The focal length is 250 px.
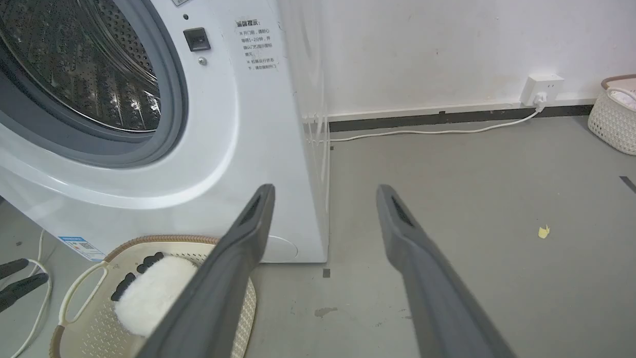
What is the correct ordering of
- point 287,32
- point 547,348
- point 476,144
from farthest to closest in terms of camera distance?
1. point 476,144
2. point 547,348
3. point 287,32

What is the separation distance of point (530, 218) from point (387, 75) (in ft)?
1.927

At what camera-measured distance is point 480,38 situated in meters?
0.764

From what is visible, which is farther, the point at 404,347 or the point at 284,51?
the point at 404,347

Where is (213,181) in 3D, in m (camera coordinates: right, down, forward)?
(-0.164, 0.004, 0.400)

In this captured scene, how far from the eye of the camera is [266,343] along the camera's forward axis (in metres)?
0.478

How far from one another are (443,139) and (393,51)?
0.329m

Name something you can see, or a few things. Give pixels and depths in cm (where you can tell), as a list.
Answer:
- drum (78,66)
- wall socket (541,87): 80.8 cm

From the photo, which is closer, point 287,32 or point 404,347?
point 287,32

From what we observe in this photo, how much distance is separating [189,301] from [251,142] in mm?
298

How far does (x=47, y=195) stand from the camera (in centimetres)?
45.5

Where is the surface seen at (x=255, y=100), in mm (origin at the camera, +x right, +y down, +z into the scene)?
(-74, -94, 308)

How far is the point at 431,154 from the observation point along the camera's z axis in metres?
0.811

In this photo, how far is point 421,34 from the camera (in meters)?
0.772

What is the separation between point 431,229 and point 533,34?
673mm

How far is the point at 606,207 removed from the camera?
0.598 metres

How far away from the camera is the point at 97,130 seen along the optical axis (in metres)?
0.461

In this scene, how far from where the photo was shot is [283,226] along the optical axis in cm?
46.3
